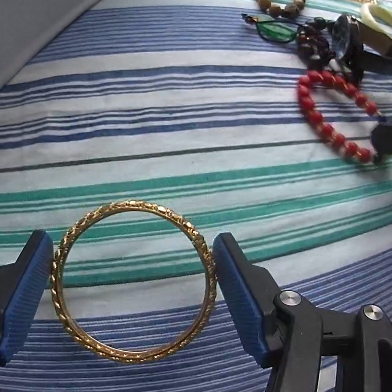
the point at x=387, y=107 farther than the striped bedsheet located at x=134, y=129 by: 51mm
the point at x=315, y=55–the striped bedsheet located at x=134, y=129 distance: 145mm
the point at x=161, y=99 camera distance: 164mm
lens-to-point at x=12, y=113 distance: 143mm
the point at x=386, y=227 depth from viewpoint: 167mm
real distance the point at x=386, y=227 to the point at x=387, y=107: 101mm
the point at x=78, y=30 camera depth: 172mm
